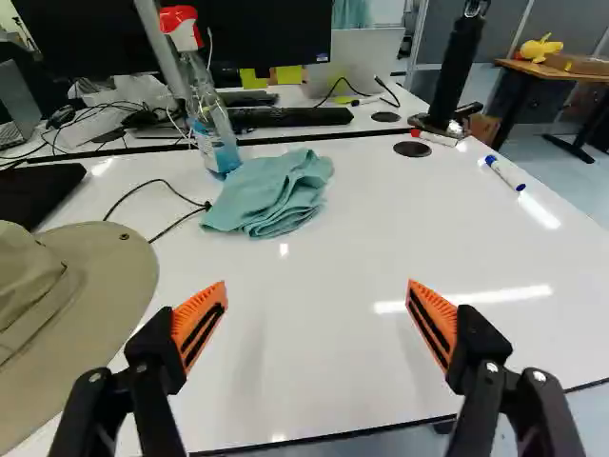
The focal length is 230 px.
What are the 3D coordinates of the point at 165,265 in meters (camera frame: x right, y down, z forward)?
(-0.204, 0.039, 0.313)

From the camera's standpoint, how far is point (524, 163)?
1.988 meters

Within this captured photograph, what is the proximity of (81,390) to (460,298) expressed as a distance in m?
0.325

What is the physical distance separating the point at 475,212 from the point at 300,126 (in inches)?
20.14

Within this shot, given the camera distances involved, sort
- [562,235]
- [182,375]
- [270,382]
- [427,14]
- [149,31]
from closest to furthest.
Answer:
[182,375] → [270,382] → [562,235] → [149,31] → [427,14]

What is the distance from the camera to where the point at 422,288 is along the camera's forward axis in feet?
0.517

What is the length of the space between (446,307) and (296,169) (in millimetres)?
349

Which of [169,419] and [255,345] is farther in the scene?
[255,345]

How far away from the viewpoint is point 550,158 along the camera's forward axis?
2051 mm

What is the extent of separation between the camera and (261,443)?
18.1cm

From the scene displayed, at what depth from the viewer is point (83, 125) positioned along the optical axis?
599 mm

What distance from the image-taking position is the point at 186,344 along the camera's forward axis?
0.415 ft

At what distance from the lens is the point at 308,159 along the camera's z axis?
0.477 m

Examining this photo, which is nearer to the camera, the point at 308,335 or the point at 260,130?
the point at 308,335

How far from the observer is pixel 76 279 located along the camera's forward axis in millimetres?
271

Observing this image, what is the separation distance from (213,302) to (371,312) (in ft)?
0.564

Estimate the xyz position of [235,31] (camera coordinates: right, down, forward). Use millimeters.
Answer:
(-190, -506, 553)

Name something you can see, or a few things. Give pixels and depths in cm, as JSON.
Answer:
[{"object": "blue-green towel", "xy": [273, 194], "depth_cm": 37.5}, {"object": "spray bottle", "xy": [211, 119], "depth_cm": 39.8}, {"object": "tan brimmed hat", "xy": [86, 286], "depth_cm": 27.0}]
